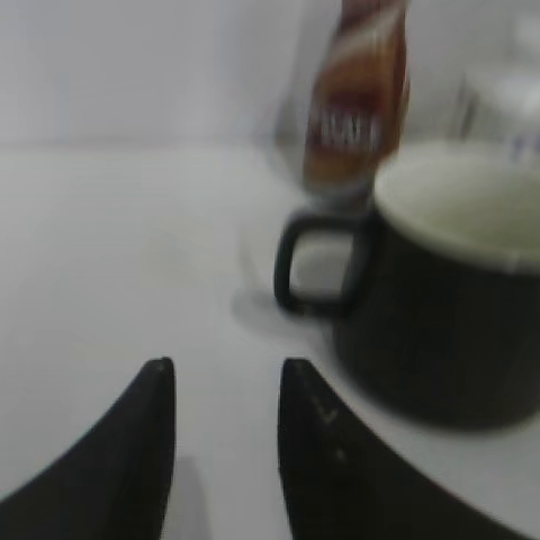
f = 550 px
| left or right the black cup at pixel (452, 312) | right |
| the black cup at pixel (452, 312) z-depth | 17.5 cm |
